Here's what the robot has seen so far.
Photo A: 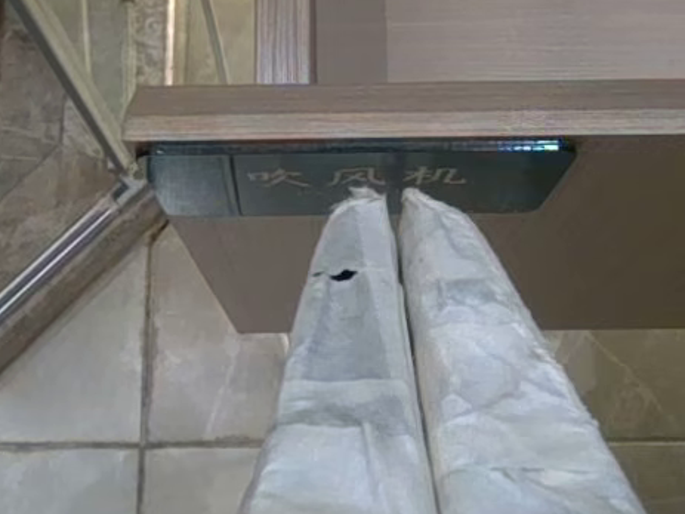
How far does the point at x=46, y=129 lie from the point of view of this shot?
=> 66.4 cm
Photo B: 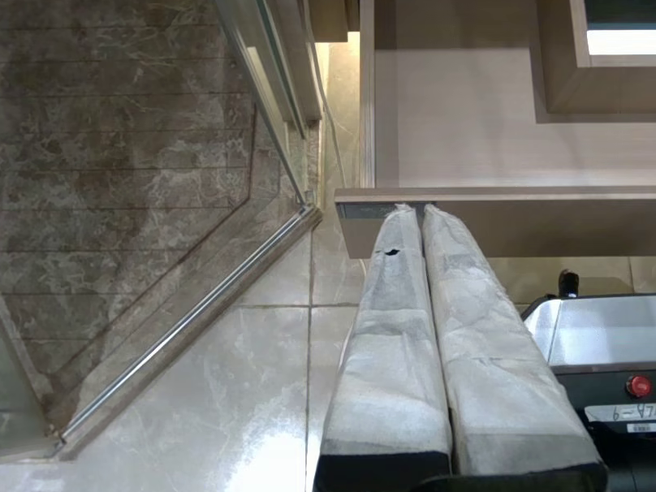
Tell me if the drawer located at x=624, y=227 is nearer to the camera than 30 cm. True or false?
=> False
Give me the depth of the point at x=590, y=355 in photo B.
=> 64.9 cm
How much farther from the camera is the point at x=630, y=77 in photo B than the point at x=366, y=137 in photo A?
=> 43.3 cm
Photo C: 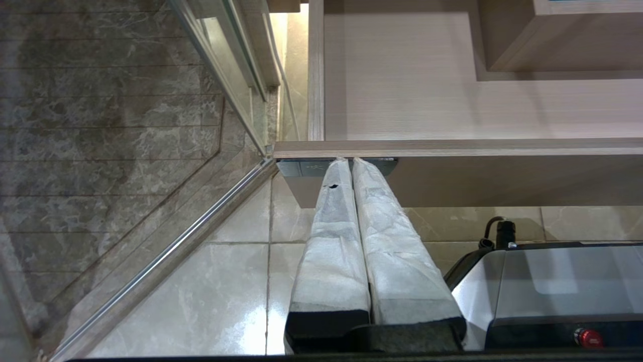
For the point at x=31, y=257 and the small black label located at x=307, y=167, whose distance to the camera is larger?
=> The point at x=31, y=257
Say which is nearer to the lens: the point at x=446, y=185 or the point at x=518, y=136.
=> The point at x=446, y=185
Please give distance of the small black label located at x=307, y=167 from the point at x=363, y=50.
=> 31.2 cm
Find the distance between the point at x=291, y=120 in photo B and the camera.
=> 87.3 cm
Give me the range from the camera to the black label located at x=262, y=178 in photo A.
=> 21.7 cm
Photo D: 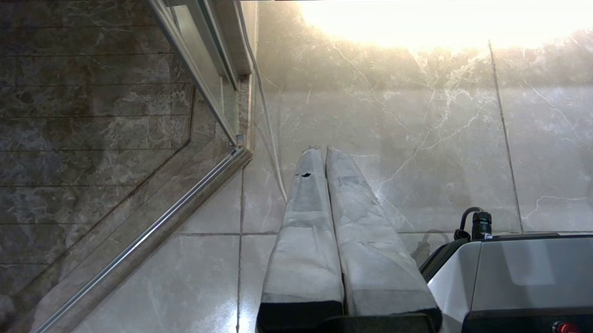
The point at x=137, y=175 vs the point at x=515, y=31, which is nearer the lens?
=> The point at x=137, y=175
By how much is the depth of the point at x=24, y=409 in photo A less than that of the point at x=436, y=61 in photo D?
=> 17.3 cm
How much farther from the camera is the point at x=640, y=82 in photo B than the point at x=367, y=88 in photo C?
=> 16.6 cm
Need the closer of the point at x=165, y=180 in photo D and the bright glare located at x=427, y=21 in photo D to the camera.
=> The point at x=165, y=180 in photo D
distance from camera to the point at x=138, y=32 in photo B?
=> 106.8 cm
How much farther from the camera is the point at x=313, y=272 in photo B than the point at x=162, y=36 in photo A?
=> 27.0 cm
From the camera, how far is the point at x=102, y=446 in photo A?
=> 61.4 cm
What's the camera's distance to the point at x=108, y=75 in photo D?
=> 74.7 cm
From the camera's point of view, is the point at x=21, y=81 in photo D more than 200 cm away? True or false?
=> False
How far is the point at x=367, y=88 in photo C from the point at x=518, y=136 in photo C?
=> 22.6 cm
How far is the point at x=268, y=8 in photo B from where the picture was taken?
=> 64.5 cm
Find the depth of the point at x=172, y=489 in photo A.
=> 60.9 cm
